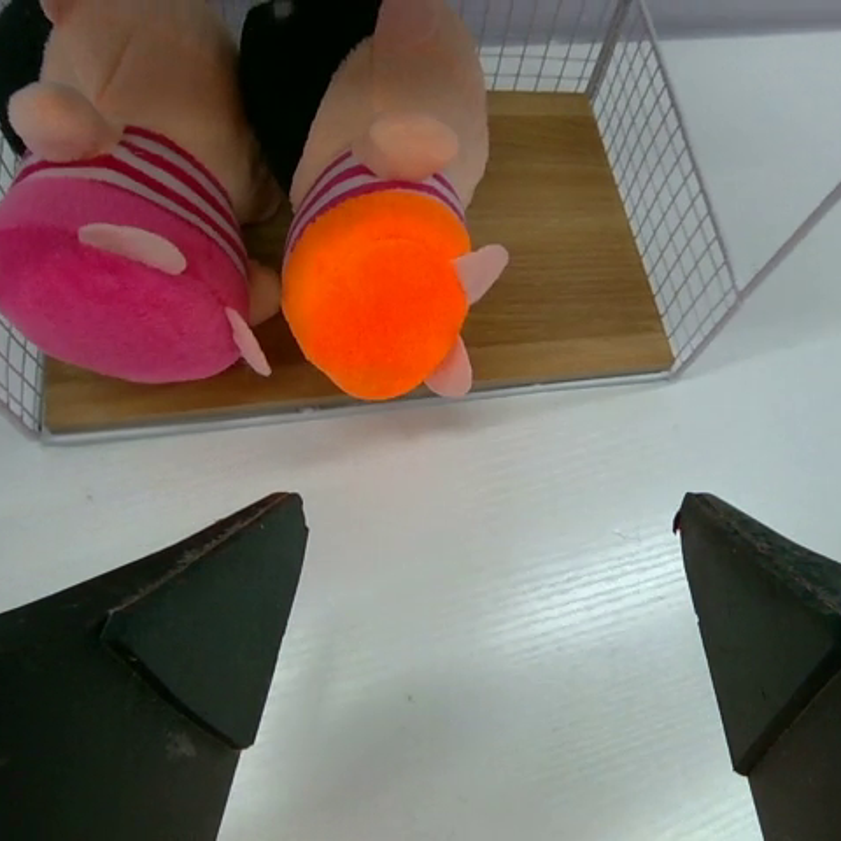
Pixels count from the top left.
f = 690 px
Splitting the image with a vertical line between the doll at (382,270) and the pink animal at (114,258), is the pink animal at (114,258) in the right or left part?
A. left
B. right
A.
If a robot misplaced the doll at (382,270) onto the pink animal at (114,258)'s location, which direction in the image fixes it, left or right?
A. left
B. right
B.
